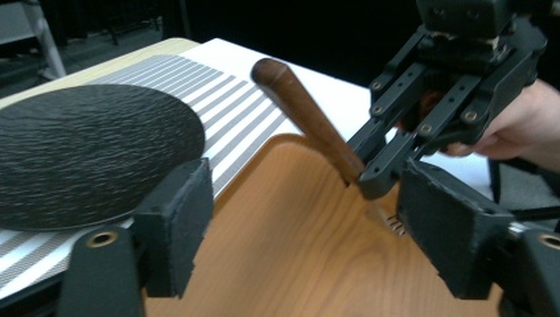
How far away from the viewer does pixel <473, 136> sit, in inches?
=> 6.0
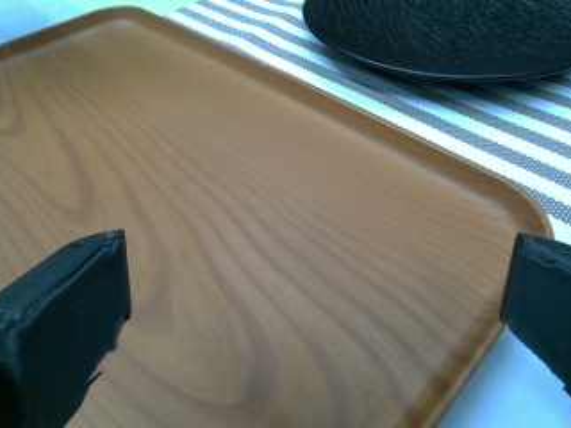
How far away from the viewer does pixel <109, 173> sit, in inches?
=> 8.1
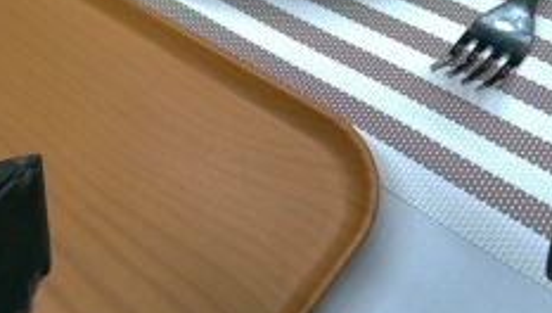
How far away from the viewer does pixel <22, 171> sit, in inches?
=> 3.1
